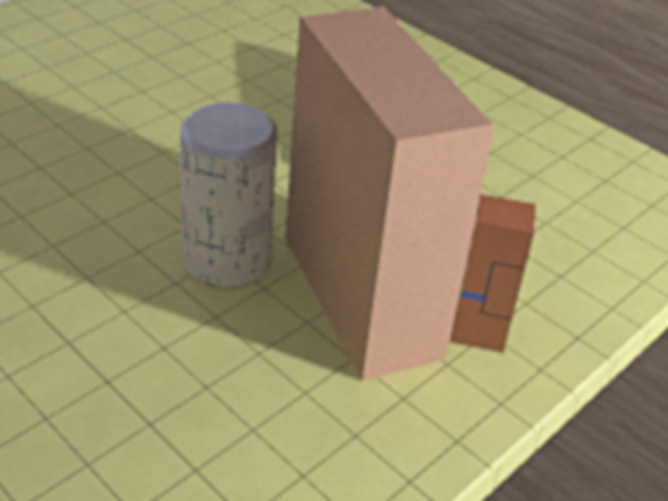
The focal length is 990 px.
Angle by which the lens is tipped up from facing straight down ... 49 degrees
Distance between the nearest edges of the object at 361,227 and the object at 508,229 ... 1.1 cm
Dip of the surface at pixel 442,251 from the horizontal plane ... 90 degrees
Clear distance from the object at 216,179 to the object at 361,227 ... 1.7 cm
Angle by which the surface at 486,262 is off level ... 90 degrees
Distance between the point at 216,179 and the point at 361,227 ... 10.8 cm
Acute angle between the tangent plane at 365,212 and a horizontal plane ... 90 degrees
